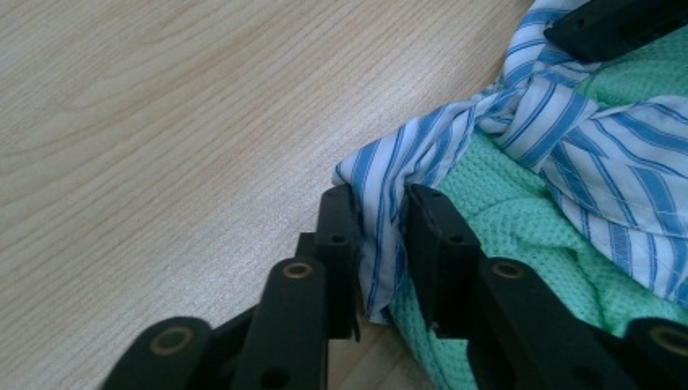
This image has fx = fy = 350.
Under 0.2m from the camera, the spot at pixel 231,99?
yes

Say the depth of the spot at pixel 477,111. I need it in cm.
Roughly 10.4cm from the viewpoint.

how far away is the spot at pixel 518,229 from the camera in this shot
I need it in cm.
10.5cm.

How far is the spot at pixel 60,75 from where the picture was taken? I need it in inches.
4.6in or so.

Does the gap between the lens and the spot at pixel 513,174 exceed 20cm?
no

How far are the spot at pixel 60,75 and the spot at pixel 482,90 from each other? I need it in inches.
5.7in or so.

